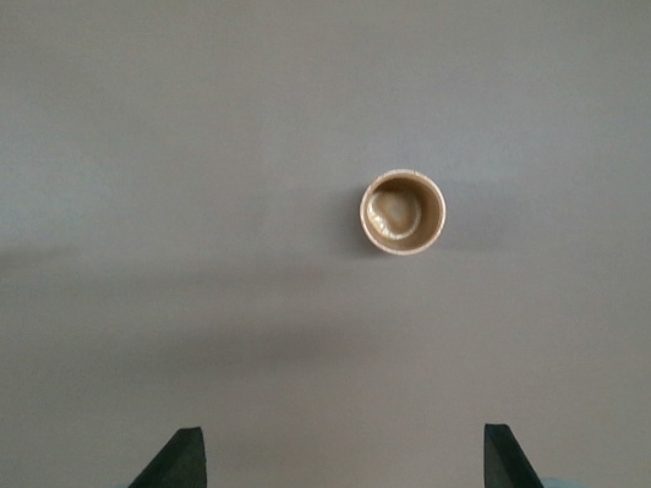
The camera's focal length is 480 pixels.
what's the forward distance to the orange-brown cup from the fingertips along the approach axis
(in centimeters)
Along where the gripper points, the separation between its tips and the orange-brown cup is 39.9 cm.

What's the left-right and up-down distance between where the gripper is pointing and the orange-brown cup, in centimeters?
Lining the jaws up with the orange-brown cup requires a translation of 4.4 cm right and 7.7 cm up.

